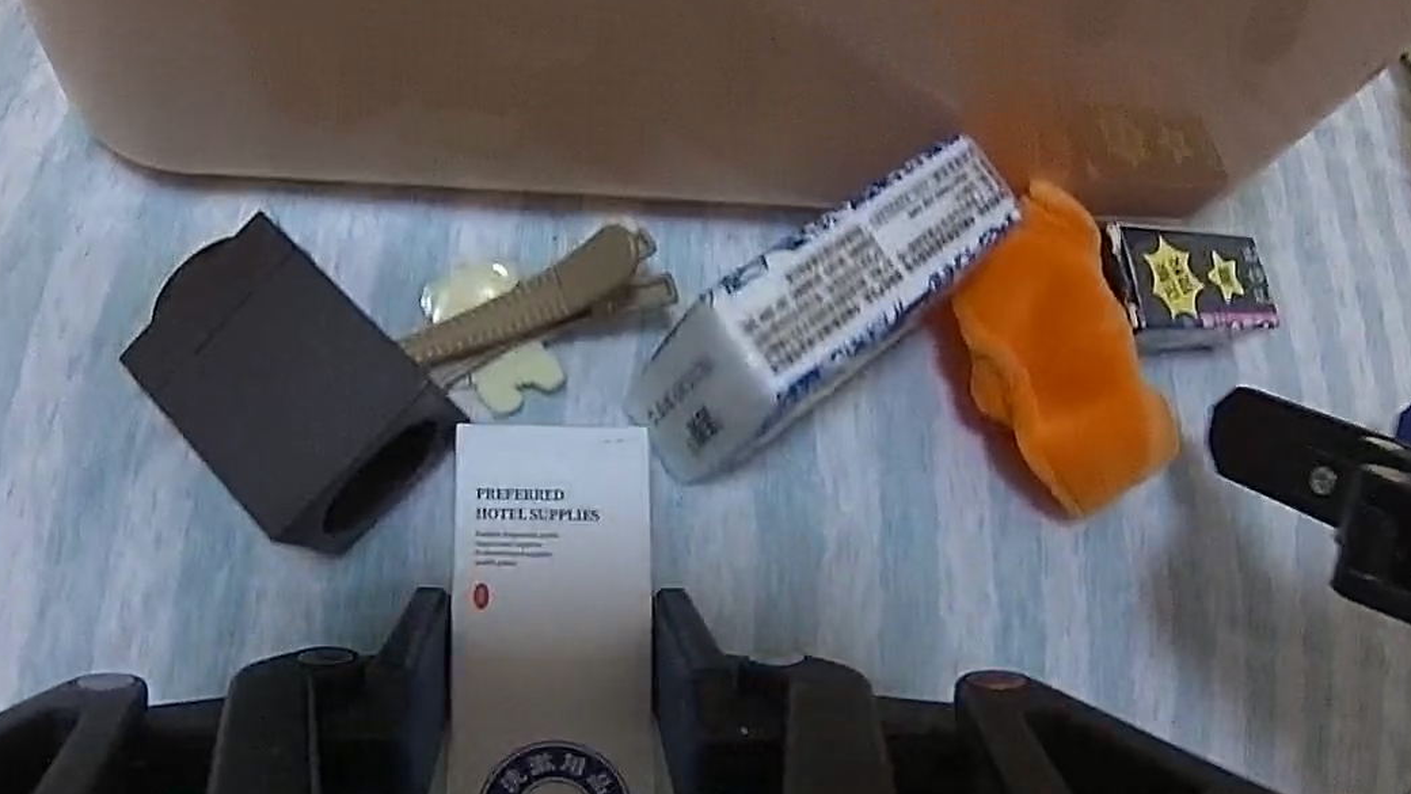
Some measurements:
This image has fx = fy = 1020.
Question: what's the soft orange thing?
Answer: It's a small piece of plush orange fabric, possibly a soft toy or scrunchie.

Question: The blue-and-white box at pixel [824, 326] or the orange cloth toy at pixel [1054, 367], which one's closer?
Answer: The blue-and-white box

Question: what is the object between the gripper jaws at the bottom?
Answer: white box labelled "Preferred Hotel Supplies"

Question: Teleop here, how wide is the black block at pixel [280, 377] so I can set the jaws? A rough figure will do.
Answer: 31 mm

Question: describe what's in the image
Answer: A gripper holds a white box over a blue-and-white striped surface, with several small items scattered in front of a large tan bin-like container.

